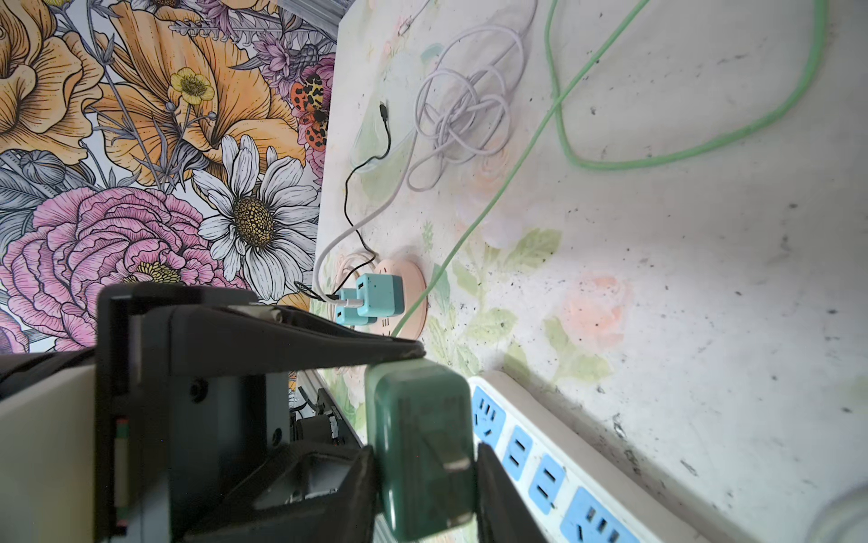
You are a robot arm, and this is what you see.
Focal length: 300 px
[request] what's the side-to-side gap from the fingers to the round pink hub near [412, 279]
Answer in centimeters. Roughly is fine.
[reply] My estimate is 2 cm left.
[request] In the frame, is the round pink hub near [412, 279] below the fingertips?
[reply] No.
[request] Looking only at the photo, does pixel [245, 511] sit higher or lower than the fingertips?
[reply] In the photo, pixel [245, 511] appears lower than the fingertips.
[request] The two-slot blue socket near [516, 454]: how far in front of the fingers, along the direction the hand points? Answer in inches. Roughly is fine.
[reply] Looks like 3 in.
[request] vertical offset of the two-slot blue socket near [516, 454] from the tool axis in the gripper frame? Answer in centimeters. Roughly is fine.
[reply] Move 11 cm down.
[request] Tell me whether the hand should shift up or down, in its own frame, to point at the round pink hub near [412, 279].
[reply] It's down in the gripper's frame.
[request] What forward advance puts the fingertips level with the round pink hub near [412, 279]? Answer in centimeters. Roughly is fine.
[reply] That'd be 25 cm.
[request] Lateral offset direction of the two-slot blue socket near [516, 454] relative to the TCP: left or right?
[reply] The answer is right.
